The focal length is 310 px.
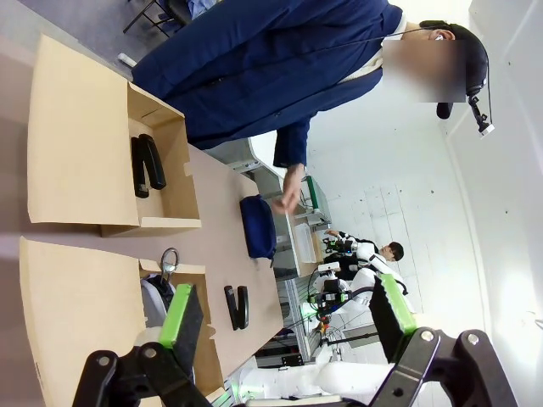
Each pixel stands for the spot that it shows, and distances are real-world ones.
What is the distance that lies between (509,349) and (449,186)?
213.9 cm

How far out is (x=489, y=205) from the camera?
2.718m

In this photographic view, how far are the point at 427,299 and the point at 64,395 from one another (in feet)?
12.489

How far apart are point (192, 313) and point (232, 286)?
72.9 centimetres

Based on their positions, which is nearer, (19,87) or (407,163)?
(19,87)

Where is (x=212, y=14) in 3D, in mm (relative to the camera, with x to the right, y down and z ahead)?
(-116, -382, 517)

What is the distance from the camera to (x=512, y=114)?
2.005 meters

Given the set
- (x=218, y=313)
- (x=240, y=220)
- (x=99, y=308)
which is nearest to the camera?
(x=99, y=308)

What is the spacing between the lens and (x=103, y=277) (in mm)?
307

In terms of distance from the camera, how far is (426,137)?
373.2cm

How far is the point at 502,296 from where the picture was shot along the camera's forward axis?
2.496 meters

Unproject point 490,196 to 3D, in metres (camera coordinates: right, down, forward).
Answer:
(2.325, -0.125, 2.683)

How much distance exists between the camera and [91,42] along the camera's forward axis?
1.301 metres

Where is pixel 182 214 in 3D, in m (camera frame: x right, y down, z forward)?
(-0.173, 0.013, 0.584)

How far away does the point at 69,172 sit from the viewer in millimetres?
295

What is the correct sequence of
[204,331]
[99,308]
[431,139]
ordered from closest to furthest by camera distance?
[99,308] < [204,331] < [431,139]

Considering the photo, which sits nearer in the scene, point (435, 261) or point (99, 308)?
point (99, 308)

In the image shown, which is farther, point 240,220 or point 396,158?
point 396,158

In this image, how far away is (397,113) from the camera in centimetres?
357.0

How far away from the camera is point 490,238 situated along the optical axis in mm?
2757

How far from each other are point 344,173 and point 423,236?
1.333 meters

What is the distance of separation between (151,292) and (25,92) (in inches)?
13.72

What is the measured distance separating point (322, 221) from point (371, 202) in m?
1.285
